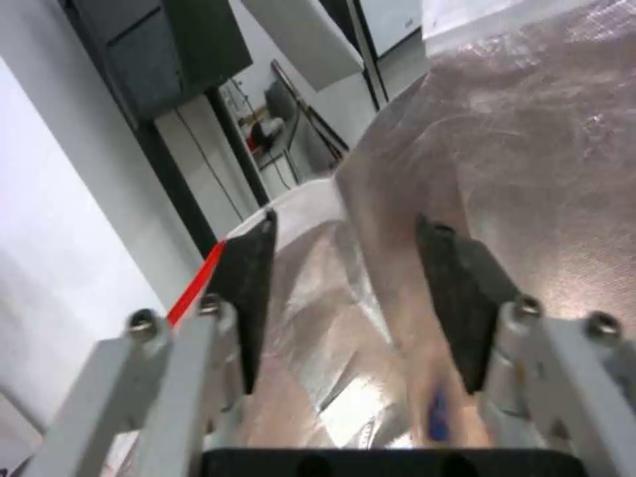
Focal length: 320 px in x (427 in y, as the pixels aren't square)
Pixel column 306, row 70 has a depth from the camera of 1878 mm.
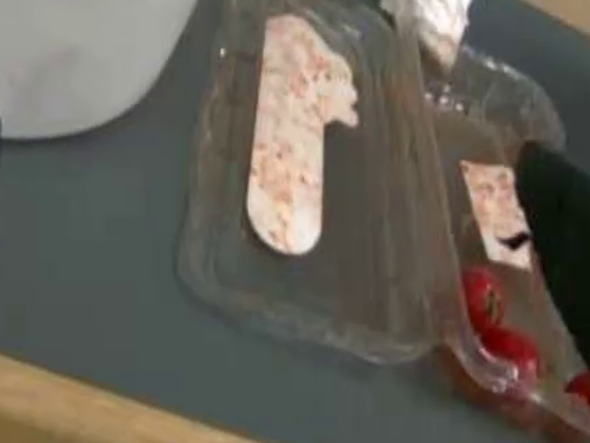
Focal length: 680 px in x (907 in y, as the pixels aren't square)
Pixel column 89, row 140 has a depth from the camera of 279 mm.
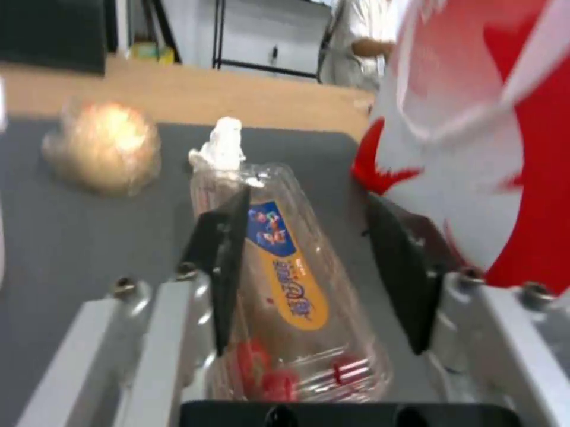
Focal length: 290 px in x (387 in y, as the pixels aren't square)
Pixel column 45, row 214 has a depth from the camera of 244 mm.
